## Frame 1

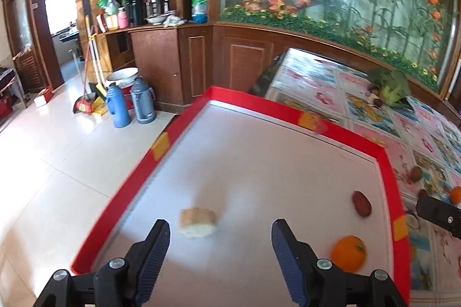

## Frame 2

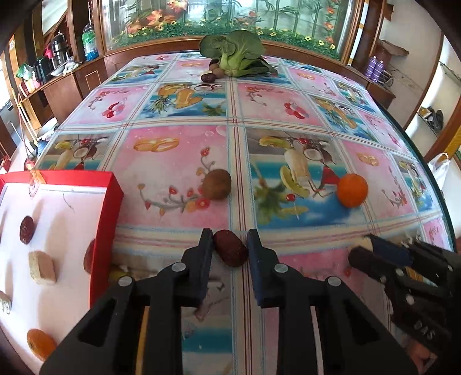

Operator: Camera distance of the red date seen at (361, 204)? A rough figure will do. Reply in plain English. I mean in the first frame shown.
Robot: In camera coordinates, the red date seen at (361, 204) has a depth of 7 inches.
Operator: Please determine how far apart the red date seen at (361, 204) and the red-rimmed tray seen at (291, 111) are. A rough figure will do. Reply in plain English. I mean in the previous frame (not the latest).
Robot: Measured in 3D, the distance from the red date seen at (361, 204) to the red-rimmed tray seen at (291, 111) is 6 inches.
